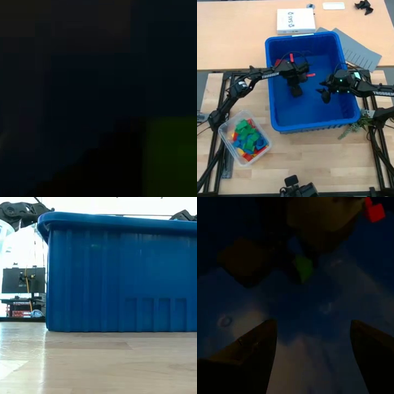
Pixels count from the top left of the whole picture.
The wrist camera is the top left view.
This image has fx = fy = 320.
The camera sees the green block at column 191, row 172 at a depth of 3.3 inches.
Weighing the surface at column 185, row 154 against the surface at column 143, row 127 for camera distance, the nearer is the surface at column 185, row 154.
The distance from the camera to the surface at column 93, row 12 is 4.4 inches.
